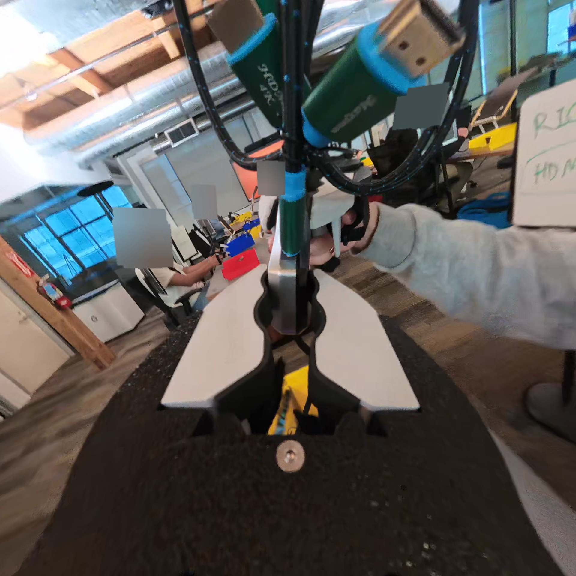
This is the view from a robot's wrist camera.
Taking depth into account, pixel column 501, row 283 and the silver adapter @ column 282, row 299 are 30 cm apart.
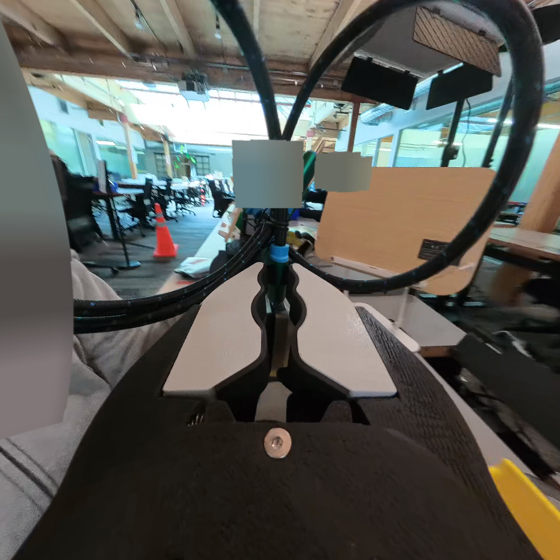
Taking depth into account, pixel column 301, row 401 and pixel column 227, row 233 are 43 cm apart.
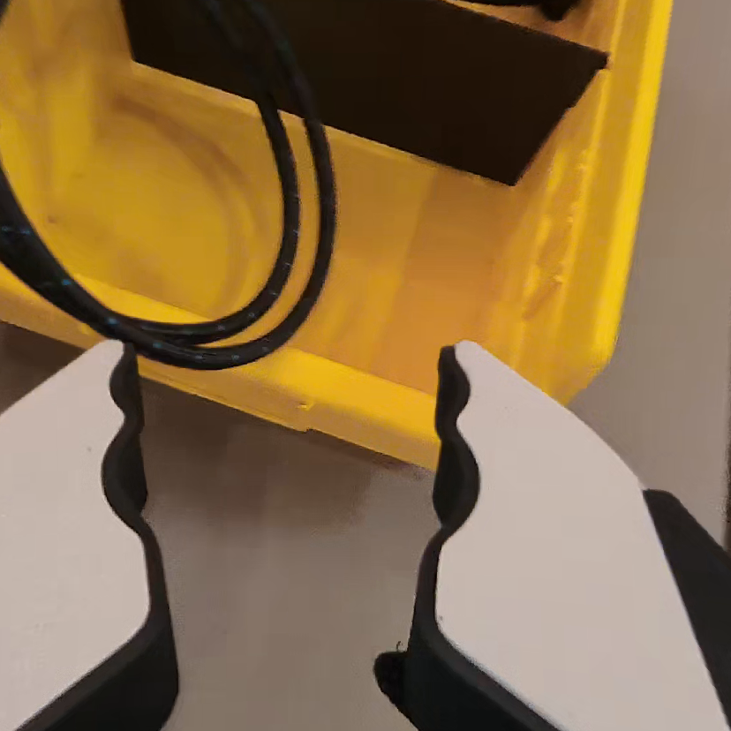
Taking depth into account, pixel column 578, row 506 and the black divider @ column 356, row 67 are 24 cm apart.
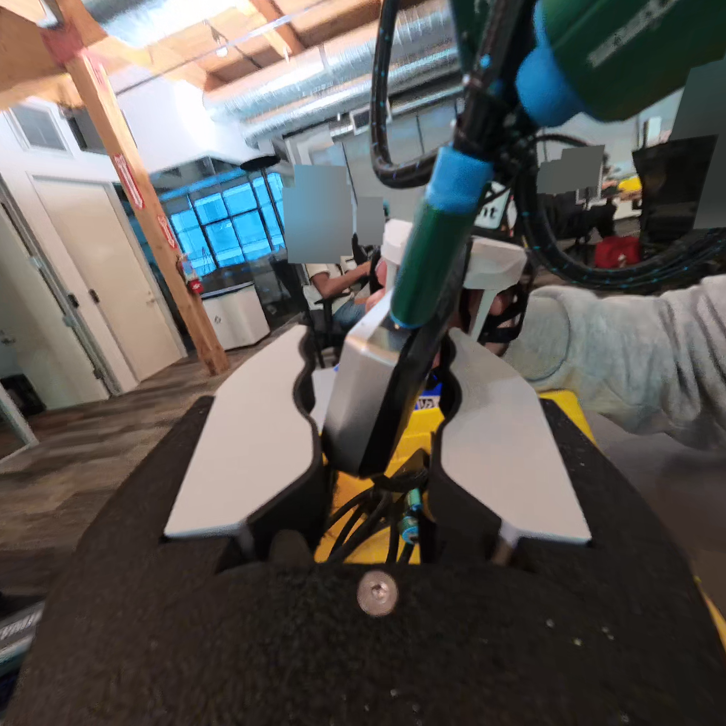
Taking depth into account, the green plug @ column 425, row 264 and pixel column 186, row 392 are 389 cm apart.
